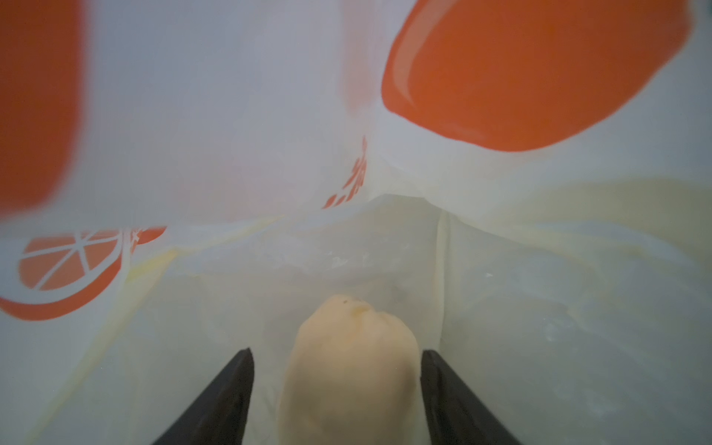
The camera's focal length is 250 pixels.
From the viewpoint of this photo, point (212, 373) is 18.8cm away.
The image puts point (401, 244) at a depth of 21.4cm.
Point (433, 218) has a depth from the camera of 22.3cm.
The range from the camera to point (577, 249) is 16.5cm.
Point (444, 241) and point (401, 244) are 3.5cm apart.
